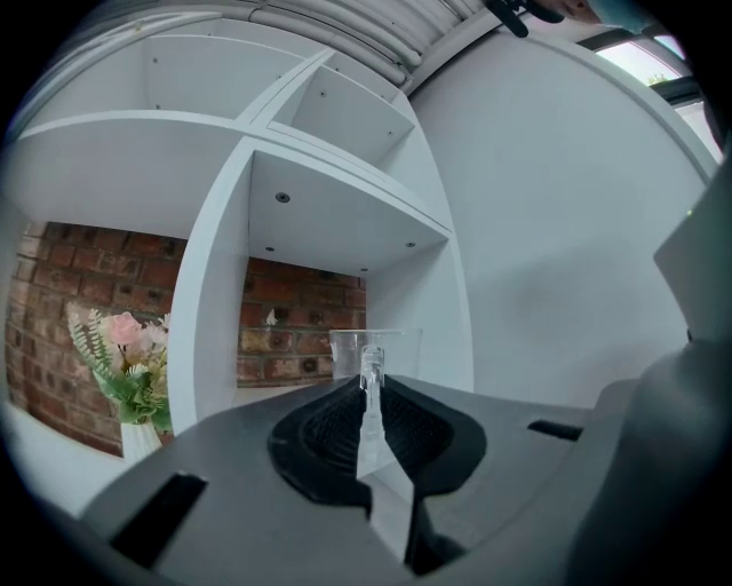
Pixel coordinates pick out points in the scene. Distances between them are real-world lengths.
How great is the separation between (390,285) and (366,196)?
20.1 centimetres

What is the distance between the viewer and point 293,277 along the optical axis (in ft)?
1.313

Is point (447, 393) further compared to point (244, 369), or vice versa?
point (244, 369)

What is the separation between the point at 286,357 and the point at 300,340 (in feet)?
0.165

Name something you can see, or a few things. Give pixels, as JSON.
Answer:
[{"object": "cup", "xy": [376, 348]}]

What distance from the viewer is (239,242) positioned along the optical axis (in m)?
0.160

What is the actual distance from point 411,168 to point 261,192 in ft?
1.056

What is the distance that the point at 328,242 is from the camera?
0.823 ft

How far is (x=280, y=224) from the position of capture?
0.200 meters

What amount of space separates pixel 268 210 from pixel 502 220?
0.613 metres

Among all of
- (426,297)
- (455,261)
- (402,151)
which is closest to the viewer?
(455,261)

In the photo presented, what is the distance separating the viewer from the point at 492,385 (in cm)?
40.8

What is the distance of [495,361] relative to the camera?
0.416 meters

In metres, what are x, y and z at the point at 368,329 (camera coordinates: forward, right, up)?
(0.383, 0.001, -0.084)

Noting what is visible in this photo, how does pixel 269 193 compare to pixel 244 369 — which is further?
pixel 244 369

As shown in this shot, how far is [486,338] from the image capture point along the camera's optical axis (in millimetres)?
452

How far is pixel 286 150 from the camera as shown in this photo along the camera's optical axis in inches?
4.48

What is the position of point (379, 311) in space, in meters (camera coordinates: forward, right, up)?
(0.359, 0.022, -0.043)
